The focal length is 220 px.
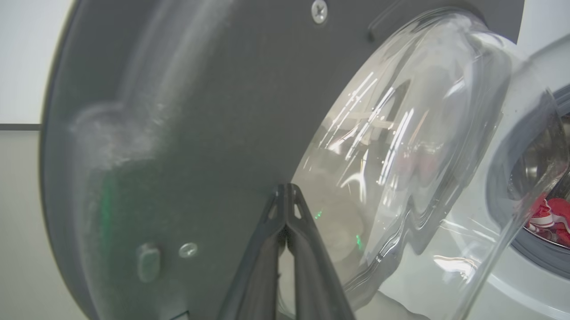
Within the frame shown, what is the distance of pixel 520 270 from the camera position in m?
0.360

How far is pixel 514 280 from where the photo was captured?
0.369m

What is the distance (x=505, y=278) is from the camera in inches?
14.91
